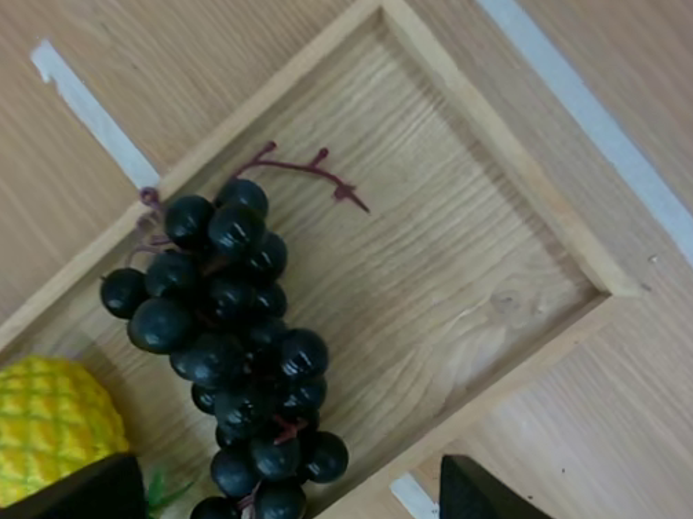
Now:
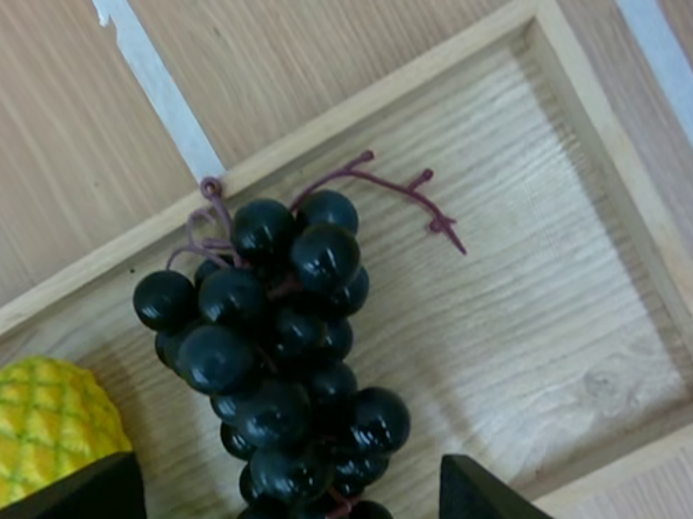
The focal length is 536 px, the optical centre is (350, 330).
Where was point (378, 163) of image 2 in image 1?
[283, 151]
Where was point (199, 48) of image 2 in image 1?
[125, 84]
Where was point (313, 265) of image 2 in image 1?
[227, 238]
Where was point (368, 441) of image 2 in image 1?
[295, 370]
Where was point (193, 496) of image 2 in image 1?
[185, 458]
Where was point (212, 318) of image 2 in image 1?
[157, 294]
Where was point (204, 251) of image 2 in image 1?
[152, 248]
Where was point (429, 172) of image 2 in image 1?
[324, 150]
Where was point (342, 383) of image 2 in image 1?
[276, 333]
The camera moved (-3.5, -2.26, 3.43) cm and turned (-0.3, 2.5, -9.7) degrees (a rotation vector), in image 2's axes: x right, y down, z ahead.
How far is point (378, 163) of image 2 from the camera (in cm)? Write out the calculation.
In image 1: (283, 151)
Lens distortion: small
Corrected for the turn = (283, 151) rotated by (0.3, -2.5, 9.7) degrees = (291, 136)
Shift in x = 291 - 378 = -87 px
Pixels from centre = 291 - 350 = -59 px
Depth = (focal length * move right - pixels from centre * move ahead) / shift = (536 * (-3.5) - (-59) * 3.43) / (-87) = (-1876 - (-202.37)) / (-87) = -1673.63 / (-87) = 19.2 cm
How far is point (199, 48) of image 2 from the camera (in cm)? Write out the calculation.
In image 1: (125, 84)
Lens distortion: small
Corrected for the turn = (125, 84) rotated by (0.3, -2.5, 9.7) degrees = (143, 39)
Shift in x = 143 - 199 = -56 px
Pixels from centre = 143 - 350 = -207 px
Depth = (focal length * move right - pixels from centre * move ahead) / shift = (536 * (-3.5) - (-207) * 3.43) / (-56) = (-1876 - (-710.01)) / (-56) = -1165.99 / (-56) = 20.8 cm
